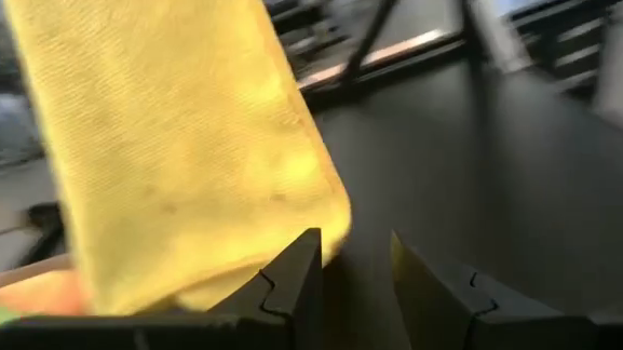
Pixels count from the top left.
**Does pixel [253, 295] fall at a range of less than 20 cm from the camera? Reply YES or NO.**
YES

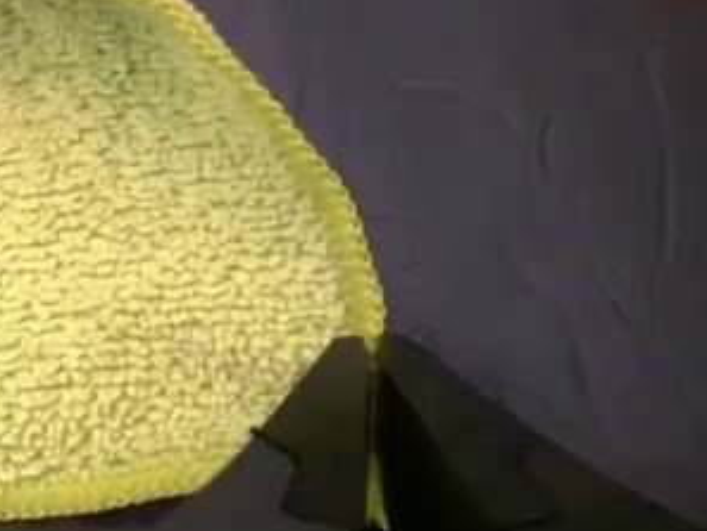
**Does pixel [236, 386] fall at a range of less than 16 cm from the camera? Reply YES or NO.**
YES

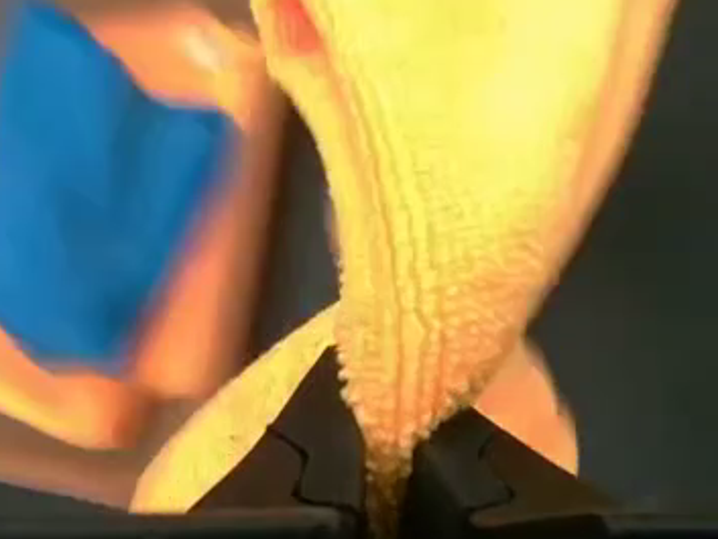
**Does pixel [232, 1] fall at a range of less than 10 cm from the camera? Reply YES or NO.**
NO

